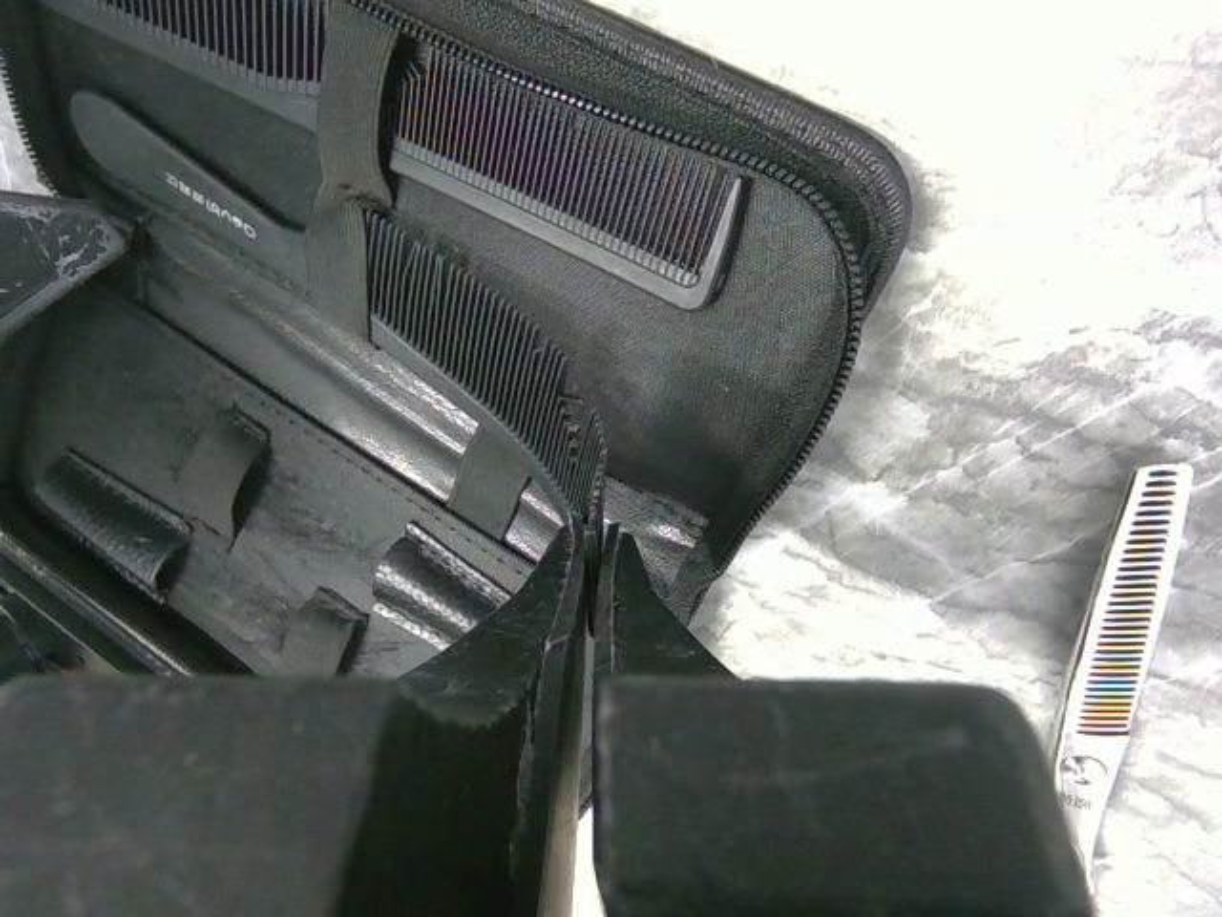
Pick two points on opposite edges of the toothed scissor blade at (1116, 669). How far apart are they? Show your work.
Real span ≈ 1.4 cm
Edges: (1074, 658), (1144, 677)
Span in pixels = √((1144 - 1074)² + (677 - 658)²) = 73 px
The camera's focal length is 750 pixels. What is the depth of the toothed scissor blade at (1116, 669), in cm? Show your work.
Depth = focal length · real span / span in pixels = 750 · 1.4 / 73 = 14.4 cm
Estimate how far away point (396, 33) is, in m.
0.14
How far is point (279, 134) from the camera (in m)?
0.17
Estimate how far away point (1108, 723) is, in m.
0.15
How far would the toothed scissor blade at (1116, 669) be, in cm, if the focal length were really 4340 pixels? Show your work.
Depth = focal length · real span / span in pixels = 4340 · 1.4 / 73 = 83.2 cm
